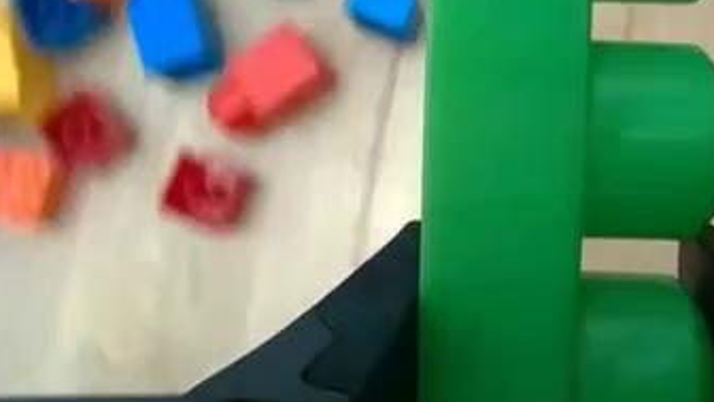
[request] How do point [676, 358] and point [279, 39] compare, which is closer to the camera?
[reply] point [676, 358]
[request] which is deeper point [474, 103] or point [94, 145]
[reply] point [94, 145]
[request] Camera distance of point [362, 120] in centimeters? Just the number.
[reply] 35.2
